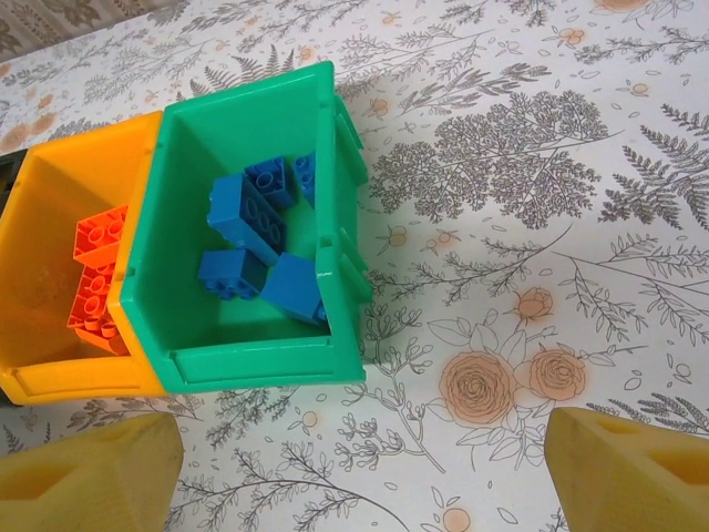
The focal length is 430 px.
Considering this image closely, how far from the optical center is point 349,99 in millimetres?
351

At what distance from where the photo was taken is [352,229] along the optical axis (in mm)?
281

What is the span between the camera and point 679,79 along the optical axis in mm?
270

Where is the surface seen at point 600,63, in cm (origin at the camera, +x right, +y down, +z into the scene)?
(16.6, -13.8, 29.2)

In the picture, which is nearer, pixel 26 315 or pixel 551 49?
pixel 26 315

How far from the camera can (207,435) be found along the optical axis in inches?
10.55

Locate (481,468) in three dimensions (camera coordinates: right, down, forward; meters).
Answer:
(0.062, 0.102, 0.216)

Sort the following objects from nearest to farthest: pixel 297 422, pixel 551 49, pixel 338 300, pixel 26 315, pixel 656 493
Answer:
1. pixel 656 493
2. pixel 338 300
3. pixel 297 422
4. pixel 26 315
5. pixel 551 49

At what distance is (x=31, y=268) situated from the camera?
297mm

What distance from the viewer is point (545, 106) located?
0.291 metres

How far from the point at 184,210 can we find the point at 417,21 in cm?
25.2

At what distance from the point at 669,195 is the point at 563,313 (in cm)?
9.2

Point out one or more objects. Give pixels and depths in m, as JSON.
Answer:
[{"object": "green bin", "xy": [332, 166], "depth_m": 0.225}]

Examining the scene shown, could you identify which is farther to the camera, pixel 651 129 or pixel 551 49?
pixel 551 49

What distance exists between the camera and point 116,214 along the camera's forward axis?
308 millimetres

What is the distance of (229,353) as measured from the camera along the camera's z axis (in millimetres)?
234

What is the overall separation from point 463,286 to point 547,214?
6.7 cm

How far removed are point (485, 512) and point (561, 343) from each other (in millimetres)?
93
